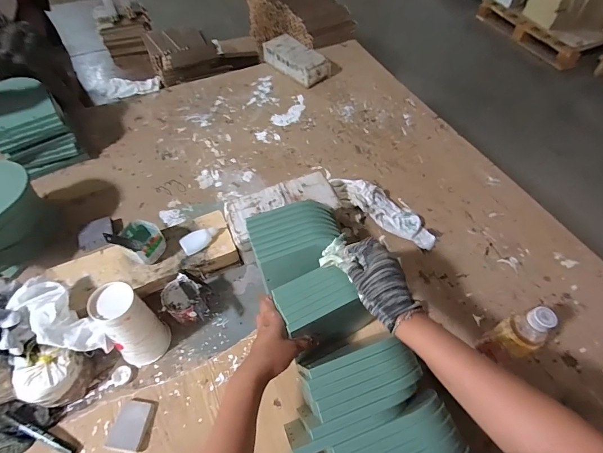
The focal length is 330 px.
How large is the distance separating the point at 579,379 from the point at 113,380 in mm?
806

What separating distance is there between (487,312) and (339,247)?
34.5cm

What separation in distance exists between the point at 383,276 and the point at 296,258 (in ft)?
0.57

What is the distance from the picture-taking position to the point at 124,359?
0.60 m

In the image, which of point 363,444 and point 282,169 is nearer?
point 363,444

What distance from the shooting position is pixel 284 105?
40.17 inches

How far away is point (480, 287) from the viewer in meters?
0.67

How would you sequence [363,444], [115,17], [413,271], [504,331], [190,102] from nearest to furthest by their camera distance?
[363,444] < [504,331] < [413,271] < [190,102] < [115,17]

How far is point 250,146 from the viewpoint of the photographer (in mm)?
911

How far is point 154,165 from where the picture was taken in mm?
874

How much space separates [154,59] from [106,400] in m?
2.00

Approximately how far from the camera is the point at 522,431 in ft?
1.09

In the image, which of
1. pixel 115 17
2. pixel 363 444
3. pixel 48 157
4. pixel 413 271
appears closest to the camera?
pixel 363 444

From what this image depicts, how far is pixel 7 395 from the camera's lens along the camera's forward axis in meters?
0.52

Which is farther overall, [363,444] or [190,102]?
[190,102]

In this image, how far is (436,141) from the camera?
923mm

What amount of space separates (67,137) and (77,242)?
11.05 inches

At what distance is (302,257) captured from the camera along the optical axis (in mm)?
578

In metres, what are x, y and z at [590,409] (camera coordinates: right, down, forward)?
(0.477, 0.302, 0.551)

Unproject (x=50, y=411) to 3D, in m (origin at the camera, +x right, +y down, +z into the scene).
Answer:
(-0.416, 0.305, 0.551)

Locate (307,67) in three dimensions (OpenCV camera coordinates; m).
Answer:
(0.020, -0.487, 1.021)

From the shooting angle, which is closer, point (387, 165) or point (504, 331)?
point (504, 331)

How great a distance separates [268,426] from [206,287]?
0.893 feet
